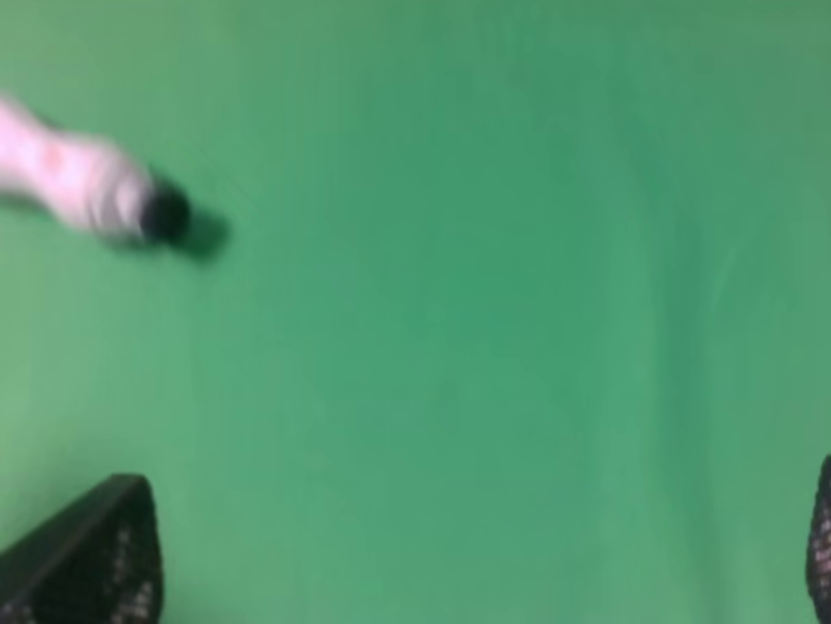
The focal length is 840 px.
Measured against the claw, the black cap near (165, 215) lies left.
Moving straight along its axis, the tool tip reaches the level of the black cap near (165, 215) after 28.2 cm.
